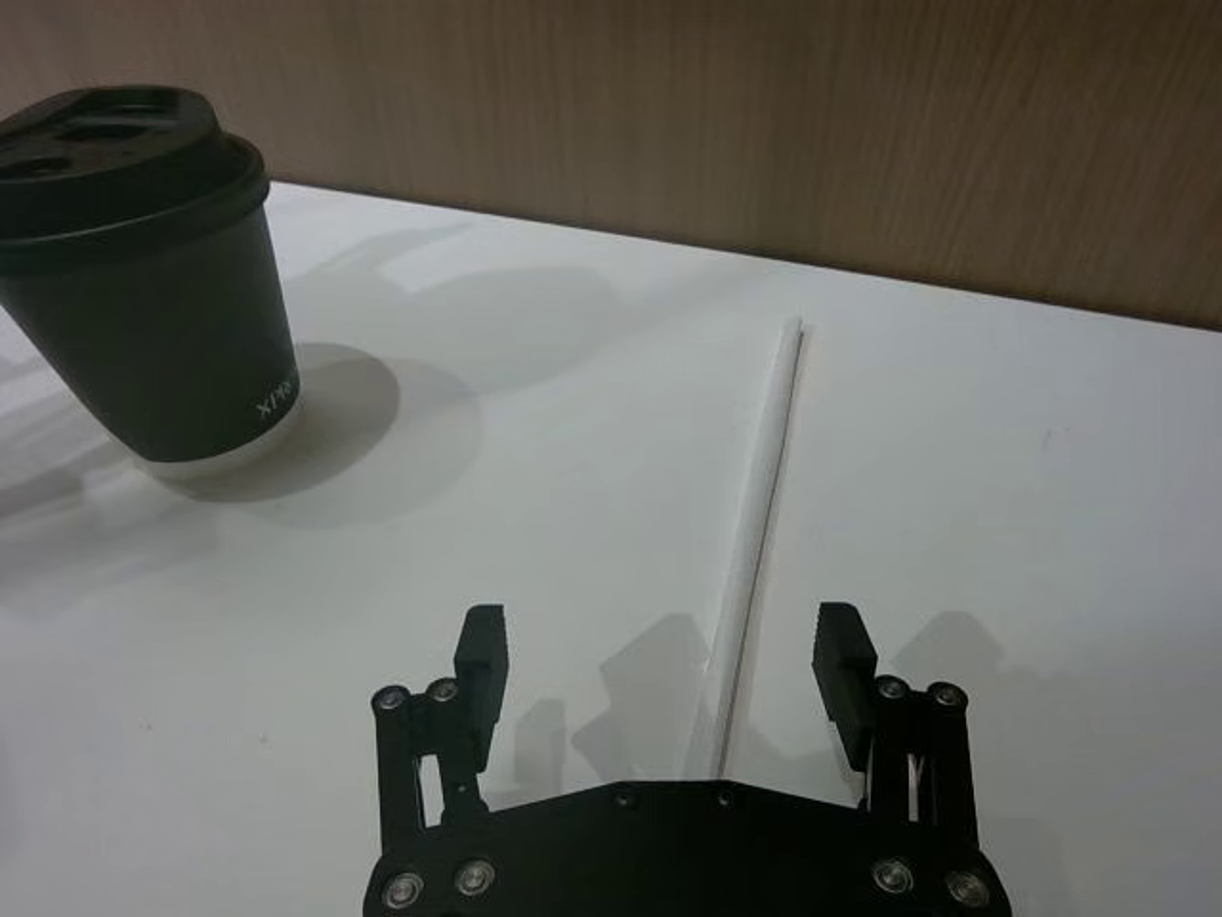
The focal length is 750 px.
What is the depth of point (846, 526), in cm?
24.8
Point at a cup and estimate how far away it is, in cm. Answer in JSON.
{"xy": [138, 262], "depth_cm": 19.5}
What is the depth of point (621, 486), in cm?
26.1
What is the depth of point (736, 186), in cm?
36.3
